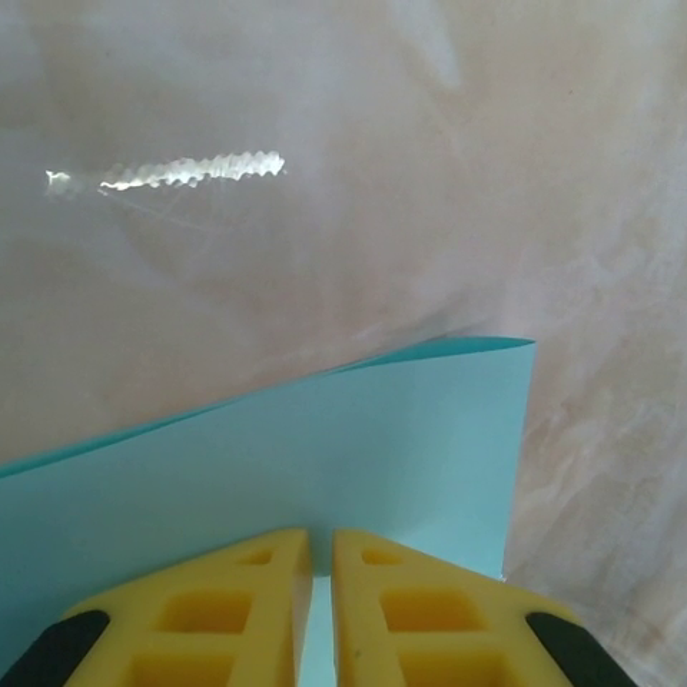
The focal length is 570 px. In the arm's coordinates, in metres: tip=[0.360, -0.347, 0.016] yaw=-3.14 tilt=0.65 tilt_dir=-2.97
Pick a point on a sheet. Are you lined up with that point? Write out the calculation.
Sheet: at (292, 458)
Spot straight below the gripper: (314, 552)
Error right in the image ≈ -0.005 m
Error up in the image ≈ 0.020 m
Image right, in the arm's axes = (cos(yaw), sin(yaw)) = (cos(-3.14), sin(-3.14)) = (-1.000, -0.002)
Image up, in the arm's axes = (-sin(yaw), cos(yaw)) = (0.002, -1.000)
Move = error right × image right + error up × image up = -0.005 × (-1.000, -0.002) + 0.020 × (0.002, -1.000) = (0.005, -0.020) m
Goal = tip + move = (0.360, -0.347) + (0.005, -0.020) = (0.365, -0.367) m
Length of the move = √(0.005² + (-0.020)²) = 0.021 m
Lined up (within 0.02 m)? 0.021 ≥ 0.02, so no
